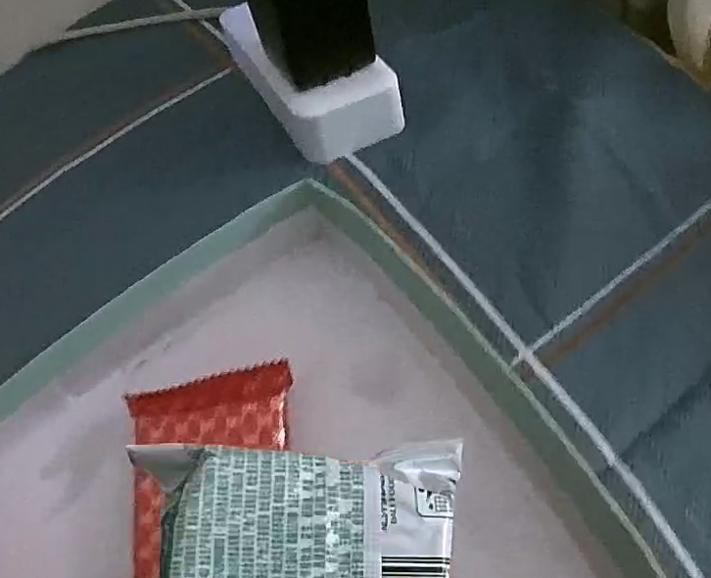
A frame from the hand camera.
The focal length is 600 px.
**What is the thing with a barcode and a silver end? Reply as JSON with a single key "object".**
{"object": "wrapped packet"}

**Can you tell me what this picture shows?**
Two wrapped packets, one red and one green and silver, lie in a shallow tray with a pale green rim on a dark blue cloth with white and brown lines, with a white and black gripper part above.

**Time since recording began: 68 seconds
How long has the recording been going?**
The recording has been going for 68 seconds.

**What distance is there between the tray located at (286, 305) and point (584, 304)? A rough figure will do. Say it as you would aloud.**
eleven centimetres

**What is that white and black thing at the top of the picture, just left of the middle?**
Part of the gripper

